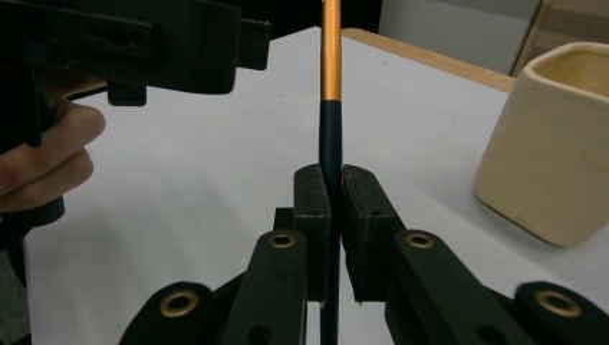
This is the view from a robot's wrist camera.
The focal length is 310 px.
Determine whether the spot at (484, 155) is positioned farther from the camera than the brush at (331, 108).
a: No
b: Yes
b
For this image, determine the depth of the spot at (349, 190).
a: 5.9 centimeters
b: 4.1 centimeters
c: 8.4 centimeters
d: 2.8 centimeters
c
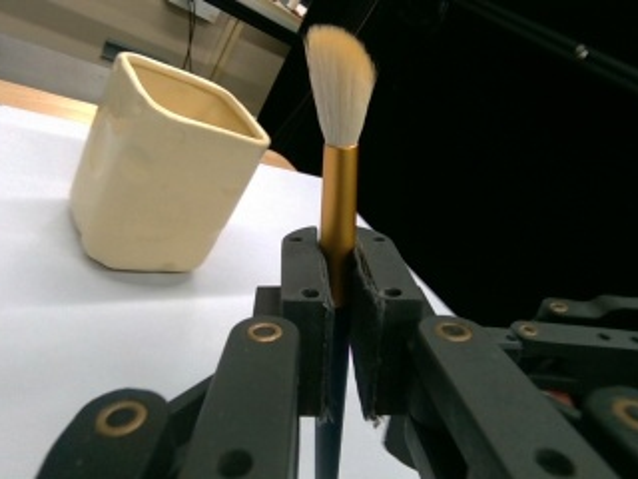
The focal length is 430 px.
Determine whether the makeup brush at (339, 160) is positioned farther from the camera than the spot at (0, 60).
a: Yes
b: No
b
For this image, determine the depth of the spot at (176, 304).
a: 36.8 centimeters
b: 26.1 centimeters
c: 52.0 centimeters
b
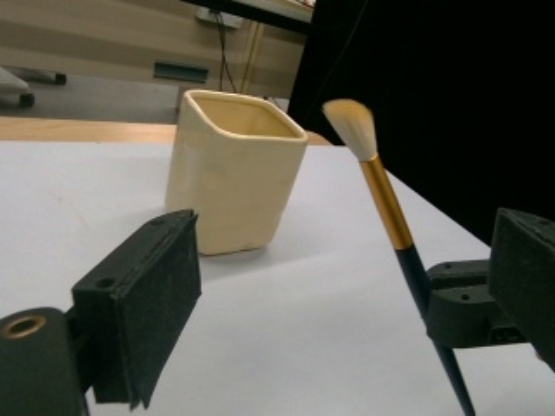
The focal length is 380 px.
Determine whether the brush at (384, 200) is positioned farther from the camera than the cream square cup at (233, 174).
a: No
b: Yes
a
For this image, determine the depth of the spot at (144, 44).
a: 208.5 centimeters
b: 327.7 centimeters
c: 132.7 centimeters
c
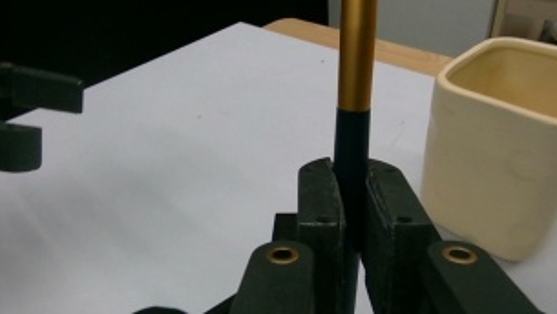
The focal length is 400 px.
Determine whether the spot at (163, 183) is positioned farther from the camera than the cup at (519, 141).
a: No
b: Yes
b
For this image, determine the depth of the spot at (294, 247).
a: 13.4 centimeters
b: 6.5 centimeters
b
